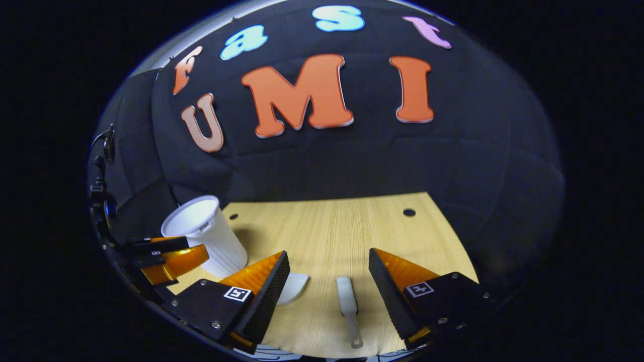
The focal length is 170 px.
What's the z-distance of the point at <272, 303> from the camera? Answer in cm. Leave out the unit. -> 8.1
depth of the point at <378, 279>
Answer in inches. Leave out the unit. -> 4.1
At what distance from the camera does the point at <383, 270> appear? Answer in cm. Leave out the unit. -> 9.4
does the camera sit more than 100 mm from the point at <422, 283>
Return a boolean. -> False
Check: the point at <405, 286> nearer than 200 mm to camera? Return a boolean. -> True
